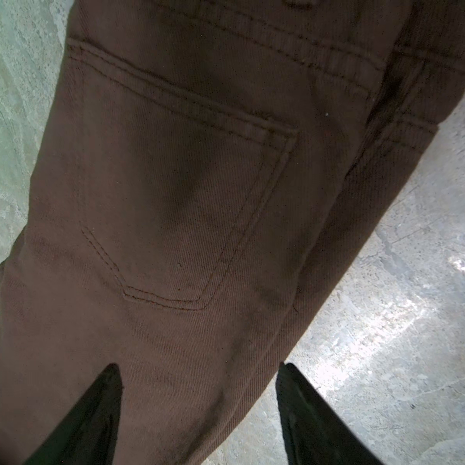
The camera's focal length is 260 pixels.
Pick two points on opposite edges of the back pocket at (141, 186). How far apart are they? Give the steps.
True span ≈ 11.0 cm
Edges: (108, 266), (182, 89)
Apparent span = √((182 − 108)² + (266 − 89)²) = 192 px
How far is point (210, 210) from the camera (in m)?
0.14
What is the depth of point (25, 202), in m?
0.25
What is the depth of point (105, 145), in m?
0.15
